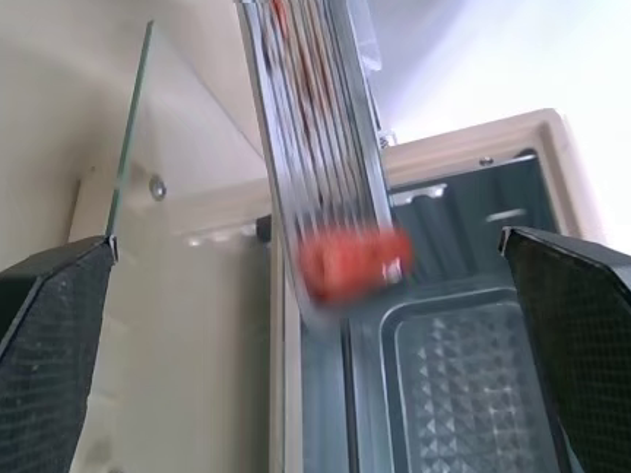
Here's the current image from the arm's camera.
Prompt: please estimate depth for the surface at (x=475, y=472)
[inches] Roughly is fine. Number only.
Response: 16

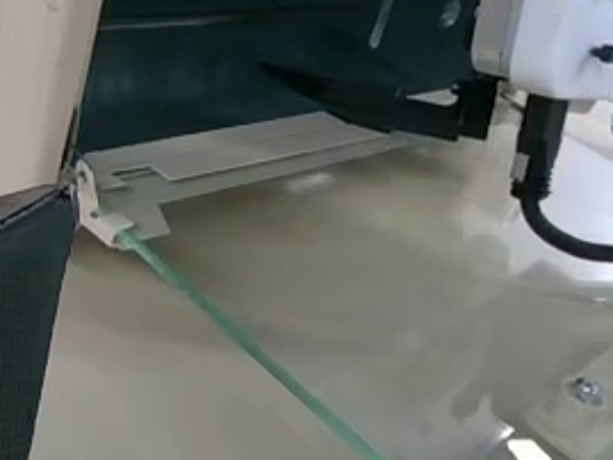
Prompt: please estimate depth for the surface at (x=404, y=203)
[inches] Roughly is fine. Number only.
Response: 14

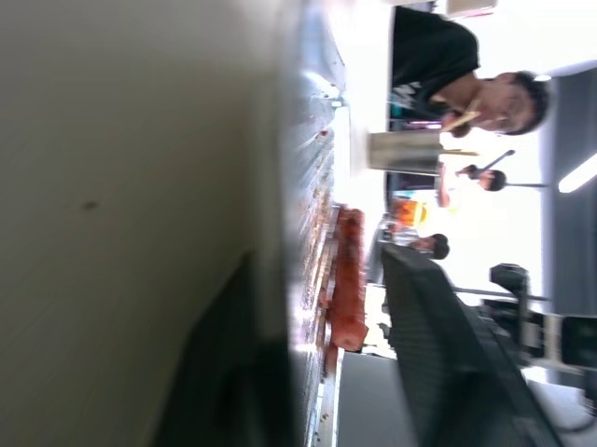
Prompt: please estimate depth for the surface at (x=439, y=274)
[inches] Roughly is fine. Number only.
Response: 3

